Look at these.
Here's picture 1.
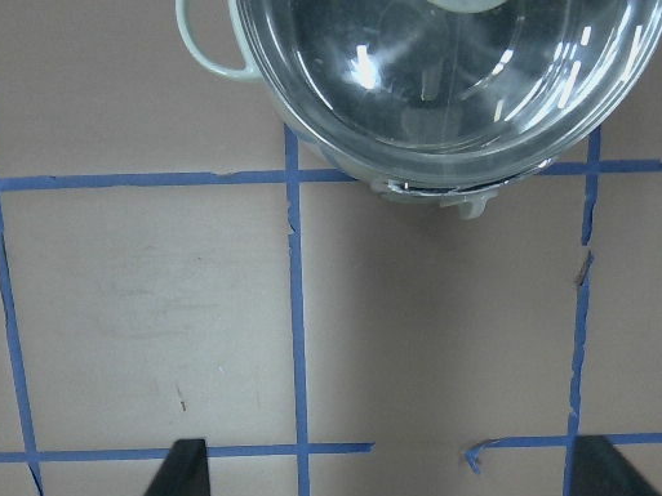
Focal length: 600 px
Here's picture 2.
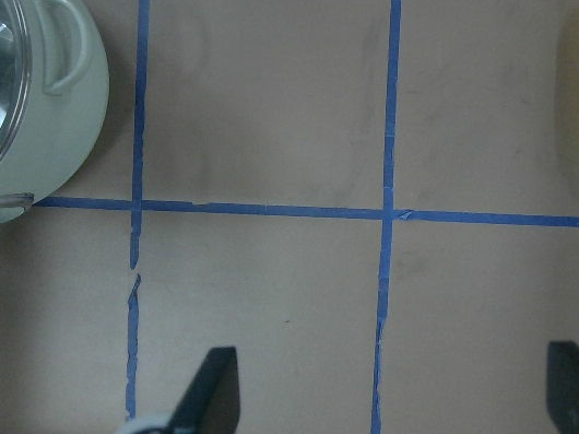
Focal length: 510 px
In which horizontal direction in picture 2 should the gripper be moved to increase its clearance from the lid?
Right
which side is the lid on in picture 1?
Right
